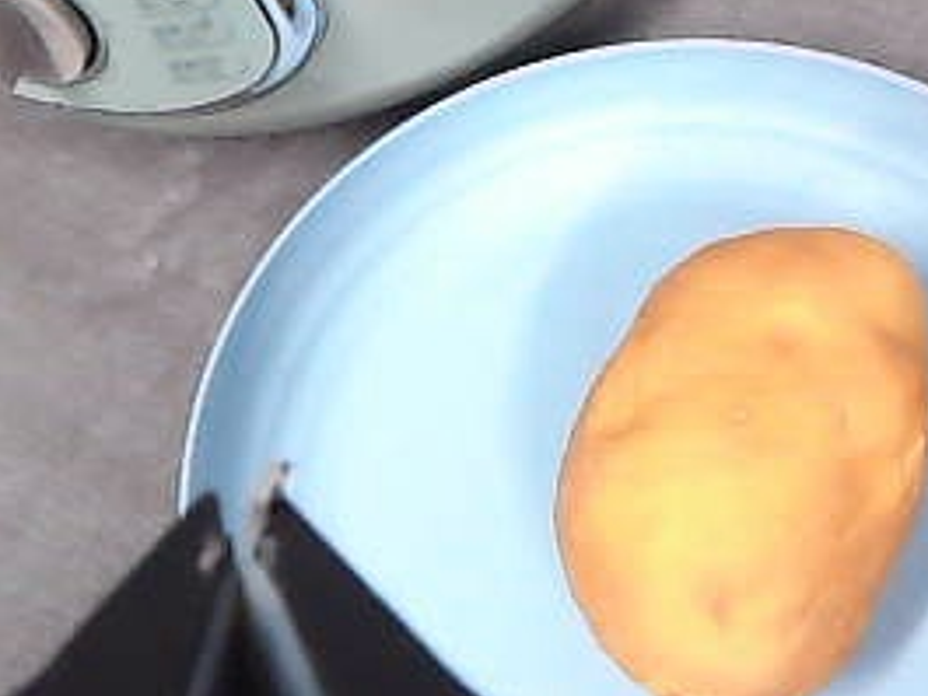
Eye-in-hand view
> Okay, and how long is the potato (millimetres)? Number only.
92
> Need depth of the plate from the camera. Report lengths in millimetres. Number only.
360
